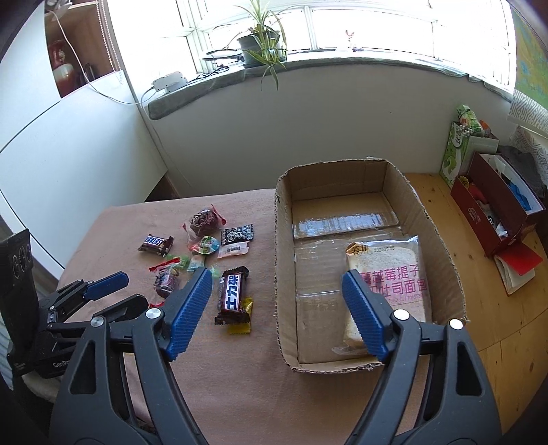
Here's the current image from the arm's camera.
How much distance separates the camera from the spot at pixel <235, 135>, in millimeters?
704mm, roughly.

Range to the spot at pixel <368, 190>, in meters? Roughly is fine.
Approximately 0.32m.

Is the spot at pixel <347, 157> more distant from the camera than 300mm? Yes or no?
Yes.

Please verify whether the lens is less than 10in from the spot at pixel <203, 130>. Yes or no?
No.

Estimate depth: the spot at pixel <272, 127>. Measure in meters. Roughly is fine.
0.67m from the camera.

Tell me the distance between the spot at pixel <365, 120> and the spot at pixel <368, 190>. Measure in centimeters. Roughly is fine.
42cm

